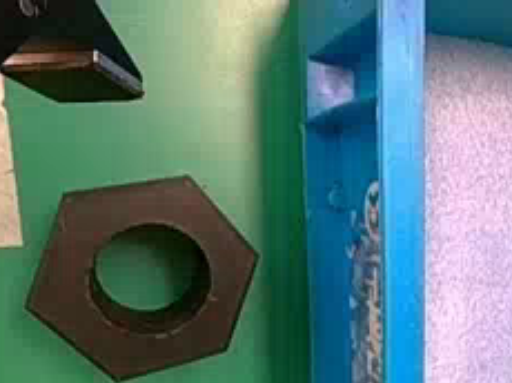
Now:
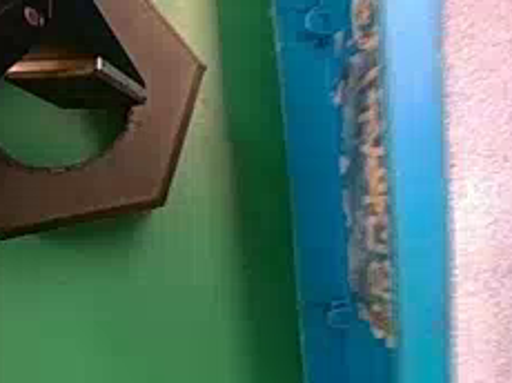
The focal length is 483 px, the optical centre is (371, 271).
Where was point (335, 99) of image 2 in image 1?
[348, 253]
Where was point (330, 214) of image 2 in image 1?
[340, 335]
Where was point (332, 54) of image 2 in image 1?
[348, 223]
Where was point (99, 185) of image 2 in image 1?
[185, 343]
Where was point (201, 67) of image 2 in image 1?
[256, 255]
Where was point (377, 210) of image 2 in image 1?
[376, 350]
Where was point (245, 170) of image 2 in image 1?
[278, 298]
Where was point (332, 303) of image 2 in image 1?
out of view
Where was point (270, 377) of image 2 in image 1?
out of view
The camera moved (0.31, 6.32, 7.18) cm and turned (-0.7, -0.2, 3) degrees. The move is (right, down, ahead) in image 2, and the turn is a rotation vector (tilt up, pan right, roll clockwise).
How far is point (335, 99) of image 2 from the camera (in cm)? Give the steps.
In image 1: (348, 253)
Lens distortion: small
Corrected for the turn = (348, 253) rotated by (0.7, 0.2, -3) degrees = (349, 248)
Disparity in y = 248 - 99 = 149 px
Pixels from centre = 248 - 271 = -23 px
Depth = (focal length * move down - pixels from centre * move ahead) / disparity = (483 * 6.32 - (-23) * 7.18) / 149 = (3052.56 - (-165.14)) / 149 = 3217.7 / 149 = 21.6 cm
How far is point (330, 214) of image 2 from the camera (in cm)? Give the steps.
In image 1: (340, 335)
Lens distortion: small
Corrected for the turn = (340, 335) rotated by (0.7, 0.2, -3) degrees = (345, 330)
Disparity in y = 330 - 214 = 116 px
Pixels from centre = 330 - 271 = 59 px
Depth = (focal length * move down - pixels from centre * move ahead) / disparity = (483 * 6.32 - 59 * 7.18) / 116 = (3052.56 - 423.62) / 116 = 2628.94 / 116 = 22.7 cm
